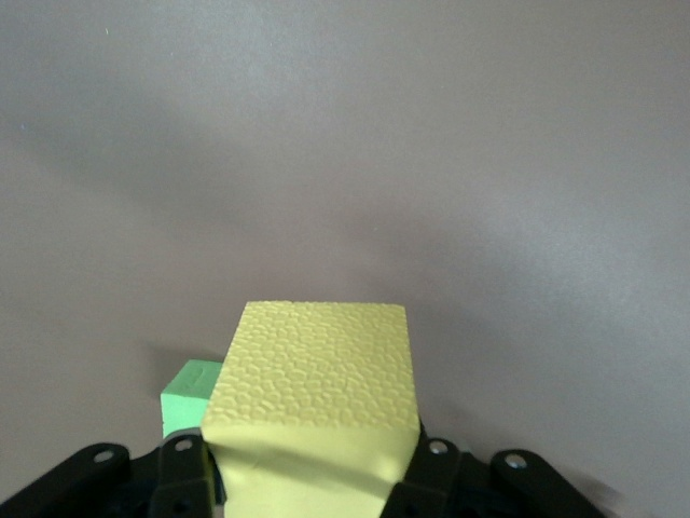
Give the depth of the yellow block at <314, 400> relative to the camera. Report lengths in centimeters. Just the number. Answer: 11.8
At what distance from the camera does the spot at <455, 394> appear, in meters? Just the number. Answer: 0.399
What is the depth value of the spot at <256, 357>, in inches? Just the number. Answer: 5.3
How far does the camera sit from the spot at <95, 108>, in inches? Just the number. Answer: 13.2
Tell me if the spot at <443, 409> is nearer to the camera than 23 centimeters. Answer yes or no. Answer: no
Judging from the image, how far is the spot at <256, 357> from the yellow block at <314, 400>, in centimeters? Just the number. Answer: 2.7
